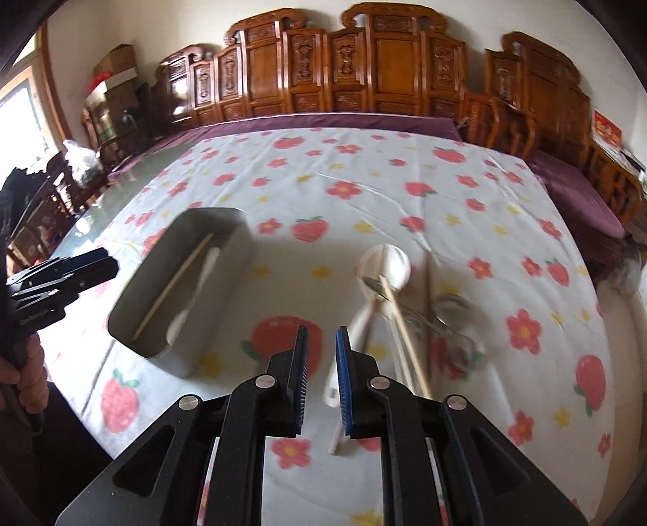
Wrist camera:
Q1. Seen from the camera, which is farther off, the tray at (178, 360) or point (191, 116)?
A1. Point (191, 116) is further.

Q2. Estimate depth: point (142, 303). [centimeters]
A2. That's 25.9 cm.

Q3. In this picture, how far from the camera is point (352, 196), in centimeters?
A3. It's roughly 37.6 cm from the lens.

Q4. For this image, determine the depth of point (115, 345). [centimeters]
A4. That's 24.3 cm.

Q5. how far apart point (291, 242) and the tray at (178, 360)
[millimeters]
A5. ~200 mm

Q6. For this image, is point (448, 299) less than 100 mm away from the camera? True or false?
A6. false

